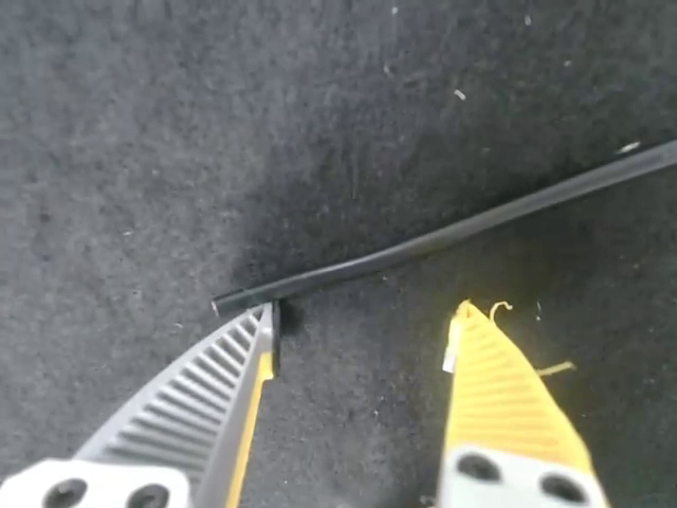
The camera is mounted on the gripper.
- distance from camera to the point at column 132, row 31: 118 millimeters
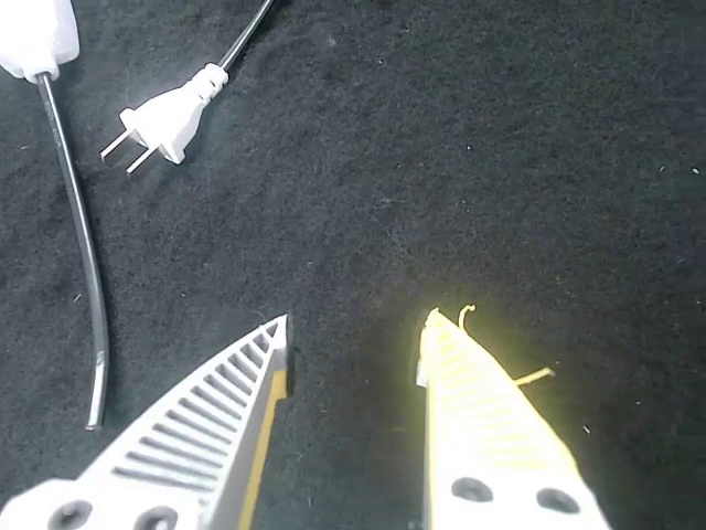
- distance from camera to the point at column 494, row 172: 171 millimeters
